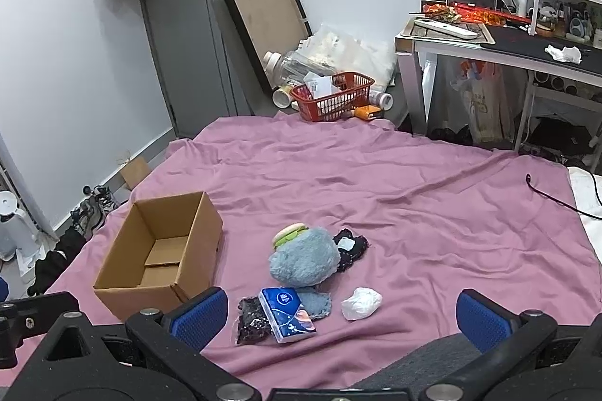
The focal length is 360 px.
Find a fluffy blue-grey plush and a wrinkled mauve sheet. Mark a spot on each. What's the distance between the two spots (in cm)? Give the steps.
Fluffy blue-grey plush: pixel (308, 259), depth: about 44.5 cm
Wrinkled mauve sheet: pixel (448, 218), depth: about 56.8 cm
Difference in the image plane: about 22.3 cm
Depth difference = 56.8 - 44.5 = 12.3 cm
Straight-line distance = sqrt(difference in the image plane^2 + depth difference^2) = sqrt(22.3^2 + 12.3^2) = 25.5 cm
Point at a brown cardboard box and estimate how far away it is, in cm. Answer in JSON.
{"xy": [159, 261], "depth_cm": 55.3}
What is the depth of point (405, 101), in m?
0.99
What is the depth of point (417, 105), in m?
0.90
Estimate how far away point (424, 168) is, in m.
0.67
